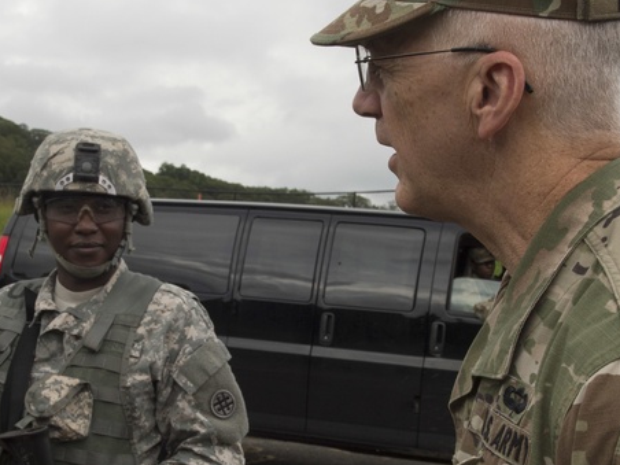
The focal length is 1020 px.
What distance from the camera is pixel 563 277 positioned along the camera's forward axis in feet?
4.57

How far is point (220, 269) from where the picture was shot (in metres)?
7.21

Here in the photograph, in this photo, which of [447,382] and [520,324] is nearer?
[520,324]

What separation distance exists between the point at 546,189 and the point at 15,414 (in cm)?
189

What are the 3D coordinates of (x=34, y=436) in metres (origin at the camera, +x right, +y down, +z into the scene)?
(-0.75, 0.56, 2.72)

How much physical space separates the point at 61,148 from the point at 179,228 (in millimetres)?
4094

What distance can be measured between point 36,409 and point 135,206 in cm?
86

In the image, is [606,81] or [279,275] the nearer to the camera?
[606,81]

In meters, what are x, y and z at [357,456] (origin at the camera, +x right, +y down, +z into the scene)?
(0.39, 1.88, 8.65)

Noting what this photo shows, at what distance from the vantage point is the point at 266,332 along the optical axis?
7059 mm

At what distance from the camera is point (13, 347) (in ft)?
9.81

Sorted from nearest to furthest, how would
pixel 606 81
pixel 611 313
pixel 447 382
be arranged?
pixel 611 313 < pixel 606 81 < pixel 447 382

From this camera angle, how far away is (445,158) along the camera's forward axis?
156cm

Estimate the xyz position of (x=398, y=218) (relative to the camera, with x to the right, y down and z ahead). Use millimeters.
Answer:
(590, -89, 7124)

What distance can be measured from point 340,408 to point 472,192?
17.9 feet

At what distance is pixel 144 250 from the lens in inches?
288

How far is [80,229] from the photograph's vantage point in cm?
317

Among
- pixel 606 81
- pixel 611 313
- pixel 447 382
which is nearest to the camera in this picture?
pixel 611 313

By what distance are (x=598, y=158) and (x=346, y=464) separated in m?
7.01

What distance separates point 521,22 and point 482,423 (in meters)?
0.55

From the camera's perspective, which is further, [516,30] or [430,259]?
[430,259]

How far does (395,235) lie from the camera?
7.09 m

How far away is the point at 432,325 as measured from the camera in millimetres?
6820
